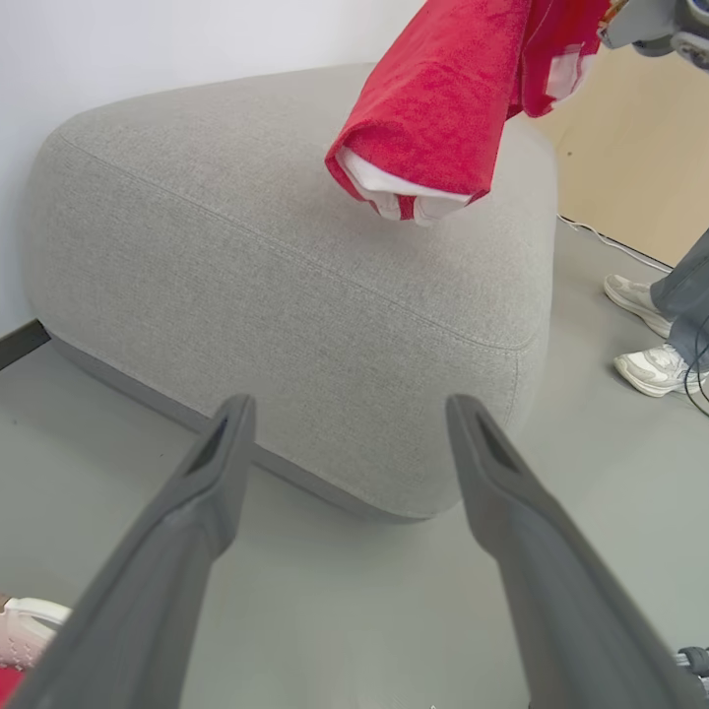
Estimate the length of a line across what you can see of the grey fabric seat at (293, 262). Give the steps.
Physical size ≈ 51.8 cm
Opposite edges: (33, 167), (544, 355)
Size in the image = √((544 - 33)² + (355 - 167)²) = 544 px
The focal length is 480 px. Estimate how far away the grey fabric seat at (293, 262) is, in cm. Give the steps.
Distance from the camera = focal length · physical size / size in the image = 480 · 51.8 / 544 = 45.7 cm
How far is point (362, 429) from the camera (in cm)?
45.3
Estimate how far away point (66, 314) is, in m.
0.505
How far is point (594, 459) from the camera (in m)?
0.849
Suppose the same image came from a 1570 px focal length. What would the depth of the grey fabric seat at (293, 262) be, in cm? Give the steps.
Distance from the camera = focal length · physical size / size in the image = 1570 · 51.8 / 544 = 149.5 cm
